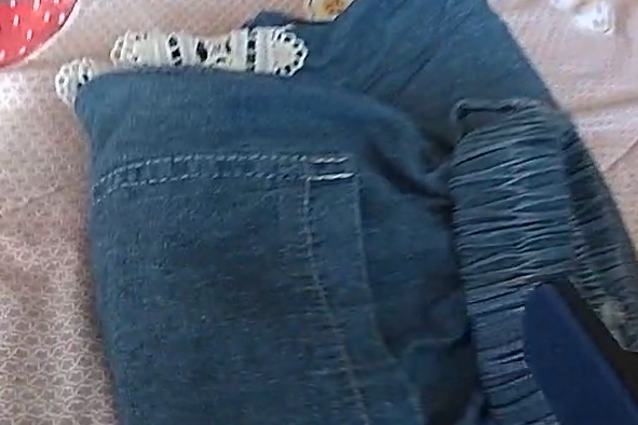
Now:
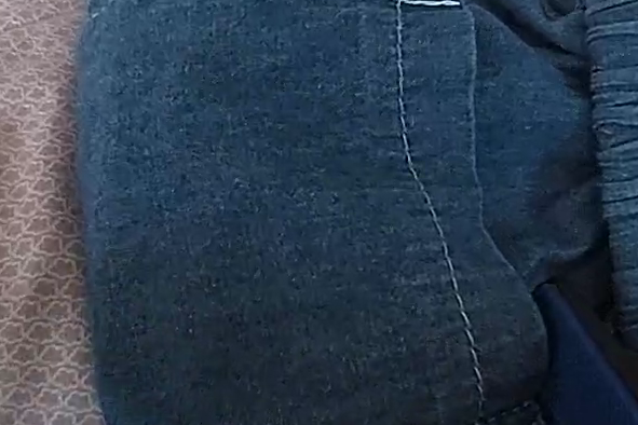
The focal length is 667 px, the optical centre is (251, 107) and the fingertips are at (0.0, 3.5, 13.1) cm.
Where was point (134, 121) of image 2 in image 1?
[134, 281]
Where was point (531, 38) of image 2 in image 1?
[410, 189]
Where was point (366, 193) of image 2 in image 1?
[288, 318]
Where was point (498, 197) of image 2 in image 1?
[390, 306]
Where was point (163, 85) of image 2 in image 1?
[151, 257]
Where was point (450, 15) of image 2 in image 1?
[342, 187]
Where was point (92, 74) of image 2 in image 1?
[102, 246]
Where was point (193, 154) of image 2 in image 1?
[175, 302]
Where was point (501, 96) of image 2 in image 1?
[385, 238]
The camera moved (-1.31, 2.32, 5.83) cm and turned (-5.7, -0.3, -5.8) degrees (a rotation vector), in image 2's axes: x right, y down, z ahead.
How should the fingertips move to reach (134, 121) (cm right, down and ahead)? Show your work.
Same point in image 1: (134, 281)
Lens distortion: too large to triangulate
Estimated depth ≈ 11.7 cm
Right of the camera = (x − centre x) × depth ÷ focal length = (134 − 251) × 11.7 ÷ 667 = -2.1 cm
Down from the camera = (y − centre y) × depth ÷ focal length = (121 − 107) × 11.7 ÷ 667 = 0.2 cm
From the fingertips = (right, down, depth) − fingertips = (-2.1, 0.2, 11.7) − (0.0, 3.5, 13.1) = (-2.1, -3.3, -1.4) cm
Would the fingertips close on that exact spot? no
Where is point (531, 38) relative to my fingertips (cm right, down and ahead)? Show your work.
Same point in image 1: (410, 189)
Lens distortion: too large to triangulate
Estimated depth ≈ 12.6 cm
Right of the camera ≈ 5.7 cm
Down from the camera ≈ -1.4 cm
From the fingertips = (right, down, depth) − fingertips = (5.7, -1.4, 12.6) − (0.0, 3.5, 13.1) = (5.7, -4.9, -0.5) cm
Would the fingertips close on that exact spot? no
